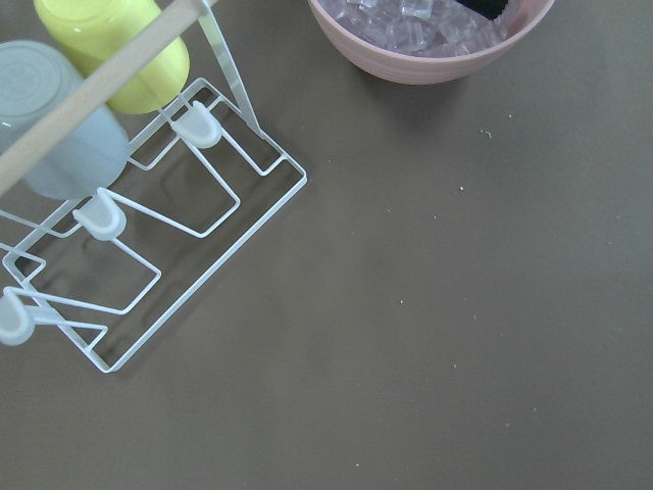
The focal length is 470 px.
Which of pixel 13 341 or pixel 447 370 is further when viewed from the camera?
pixel 447 370

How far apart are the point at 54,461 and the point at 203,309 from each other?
162 mm

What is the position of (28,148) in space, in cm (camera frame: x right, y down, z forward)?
(-14.6, -4.8, 23.1)

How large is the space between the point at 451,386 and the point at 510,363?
0.051 m

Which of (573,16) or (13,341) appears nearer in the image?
(13,341)

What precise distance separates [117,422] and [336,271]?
0.688 feet

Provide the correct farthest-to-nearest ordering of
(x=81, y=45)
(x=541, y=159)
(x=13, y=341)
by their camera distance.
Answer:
(x=541, y=159) > (x=81, y=45) > (x=13, y=341)

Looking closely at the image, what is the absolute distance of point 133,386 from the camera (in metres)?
0.378

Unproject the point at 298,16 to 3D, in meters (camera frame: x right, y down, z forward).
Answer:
(-0.026, -0.211, 0.434)

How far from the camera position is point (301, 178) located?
1.334 ft

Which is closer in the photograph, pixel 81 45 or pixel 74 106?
pixel 74 106

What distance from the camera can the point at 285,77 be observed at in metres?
0.423

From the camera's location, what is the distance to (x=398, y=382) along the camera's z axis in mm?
377

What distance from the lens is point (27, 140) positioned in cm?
23.1

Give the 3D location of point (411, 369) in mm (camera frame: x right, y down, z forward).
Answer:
(68, 97, 379)

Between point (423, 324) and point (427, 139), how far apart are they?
6.25 inches

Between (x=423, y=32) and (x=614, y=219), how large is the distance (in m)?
0.223

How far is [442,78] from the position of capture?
359 mm

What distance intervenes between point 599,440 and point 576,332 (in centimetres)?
8.4

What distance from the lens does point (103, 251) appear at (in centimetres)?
39.7

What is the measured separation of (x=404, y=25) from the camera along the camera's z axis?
14.76 inches

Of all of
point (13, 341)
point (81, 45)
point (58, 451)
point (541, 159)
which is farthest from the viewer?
point (541, 159)

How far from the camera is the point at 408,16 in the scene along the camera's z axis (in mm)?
375
